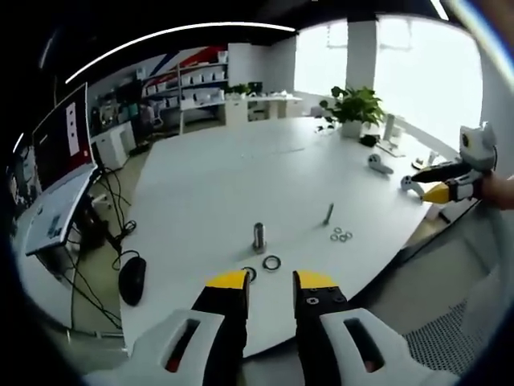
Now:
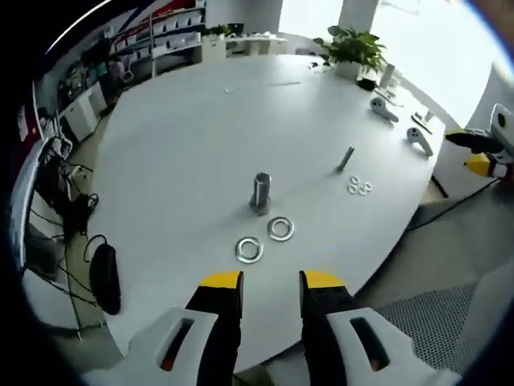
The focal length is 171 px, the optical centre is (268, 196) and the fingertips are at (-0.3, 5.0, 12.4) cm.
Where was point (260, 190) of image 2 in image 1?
[257, 235]
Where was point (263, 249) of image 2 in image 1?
[258, 277]
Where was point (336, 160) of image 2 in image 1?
[325, 215]
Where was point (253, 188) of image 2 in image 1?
[253, 233]
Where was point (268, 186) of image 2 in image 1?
[262, 232]
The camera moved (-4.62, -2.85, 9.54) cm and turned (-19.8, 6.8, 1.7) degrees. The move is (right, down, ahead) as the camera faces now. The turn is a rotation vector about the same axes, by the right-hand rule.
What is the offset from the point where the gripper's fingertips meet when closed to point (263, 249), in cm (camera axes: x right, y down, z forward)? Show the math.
Match in image 1: (258, 277)
Lens distortion: too large to triangulate
Estimated depth: about 21.5 cm
Right of the camera: about -0.7 cm
Down from the camera: about 6.9 cm
From the fingertips = (right, down, depth) - fingertips = (-0.7, 6.9, 21.5) - (-0.3, 5.0, 12.4) = (-0.4, 1.9, 9.1) cm
If I closed now, would that point be between the fingertips? no
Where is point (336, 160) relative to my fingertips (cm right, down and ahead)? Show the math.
Match in image 1: (325, 215)
Lens distortion: too large to triangulate
Estimated depth: about 31.7 cm
Right of the camera: about 13.6 cm
Down from the camera: about -7.2 cm
From the fingertips = (right, down, depth) - fingertips = (13.6, -7.2, 31.7) - (-0.3, 5.0, 12.4) = (13.9, -12.2, 19.3) cm
If I closed now, would that point be between the fingertips? no
